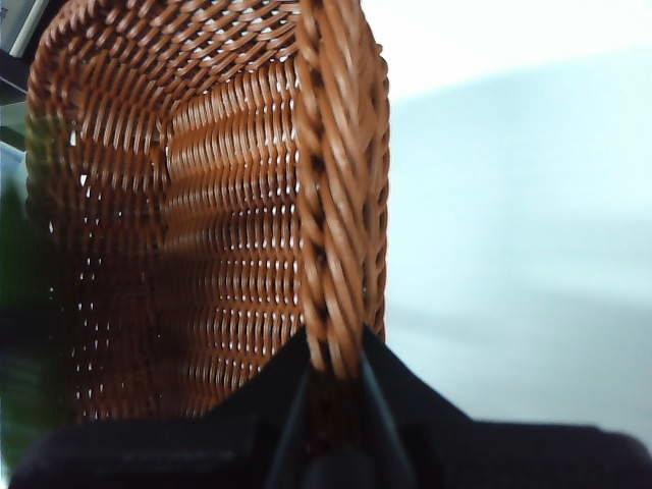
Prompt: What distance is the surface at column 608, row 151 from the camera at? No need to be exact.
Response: 26cm, roughly.

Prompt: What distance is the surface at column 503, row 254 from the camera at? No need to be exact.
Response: 27cm, roughly.

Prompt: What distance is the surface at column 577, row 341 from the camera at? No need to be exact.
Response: 24cm, roughly.

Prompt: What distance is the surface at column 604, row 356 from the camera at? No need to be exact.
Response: 23cm, roughly.

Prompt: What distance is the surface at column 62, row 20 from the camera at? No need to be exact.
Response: 21cm, roughly.

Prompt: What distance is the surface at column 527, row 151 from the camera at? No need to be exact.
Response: 29cm, roughly.

